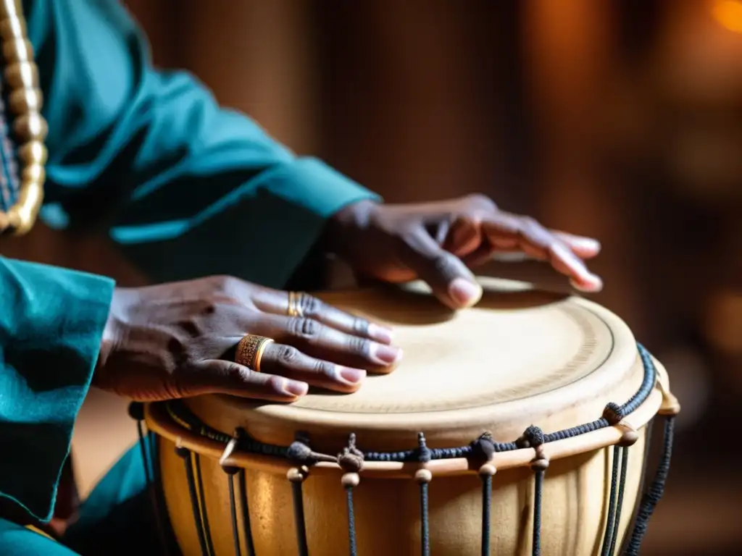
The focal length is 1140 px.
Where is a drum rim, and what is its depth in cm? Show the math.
Pixel: (407, 468)
Edge pixels: (151, 431), (674, 408)
Span in the image = √((674 - 151)² + (431 - 408)²) = 524 px
Actual span ≈ 30.6 cm
Distance = focal length · actual span / span in the image = 1140 · 30.6 / 524 = 66.6 cm
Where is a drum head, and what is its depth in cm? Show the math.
Pixel: (458, 371)
Edge pixels: (198, 415), (632, 342)
Span in the image = √((632 - 198)² + (415 - 342)²) = 440 px
Actual span ≈ 26.8 cm
Distance = focal length · actual span / span in the image = 1140 · 26.8 / 440 = 69.4 cm
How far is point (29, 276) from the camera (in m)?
0.734
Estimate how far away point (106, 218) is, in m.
1.024
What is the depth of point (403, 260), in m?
0.872
